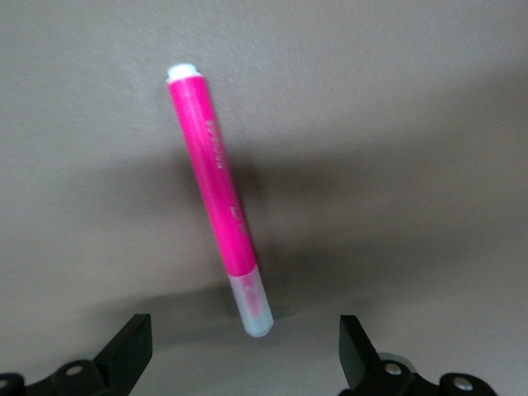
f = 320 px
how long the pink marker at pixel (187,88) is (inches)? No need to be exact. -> 5 inches
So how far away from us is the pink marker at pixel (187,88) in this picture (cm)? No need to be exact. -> 13 centimetres
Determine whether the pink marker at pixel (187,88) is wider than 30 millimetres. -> no
